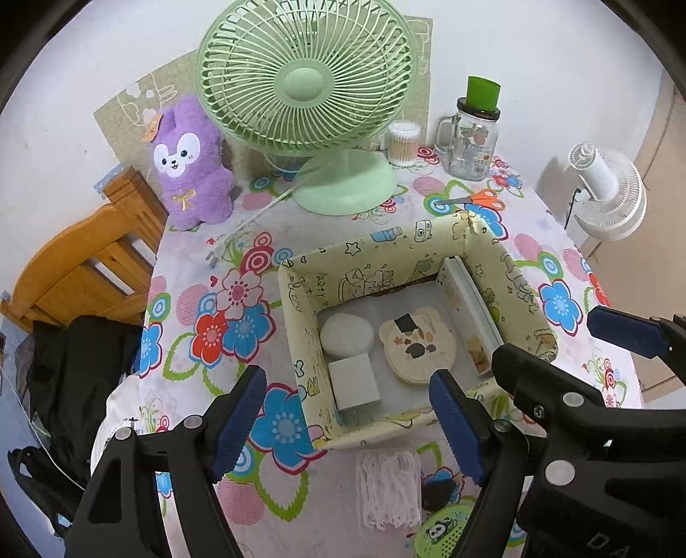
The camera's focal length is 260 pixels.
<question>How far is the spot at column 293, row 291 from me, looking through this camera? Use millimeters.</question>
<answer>The depth is 216 mm.</answer>
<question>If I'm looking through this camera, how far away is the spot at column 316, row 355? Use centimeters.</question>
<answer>Roughly 21.0 cm from the viewpoint.</answer>
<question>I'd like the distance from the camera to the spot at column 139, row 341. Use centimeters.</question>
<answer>It's 63.7 cm away.</answer>
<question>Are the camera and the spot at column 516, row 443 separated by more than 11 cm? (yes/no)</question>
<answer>no</answer>
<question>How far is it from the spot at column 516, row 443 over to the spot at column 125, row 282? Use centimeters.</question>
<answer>It comes to 78.9 cm.</answer>
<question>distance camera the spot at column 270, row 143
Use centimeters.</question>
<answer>Somewhere near 23.9 cm.</answer>
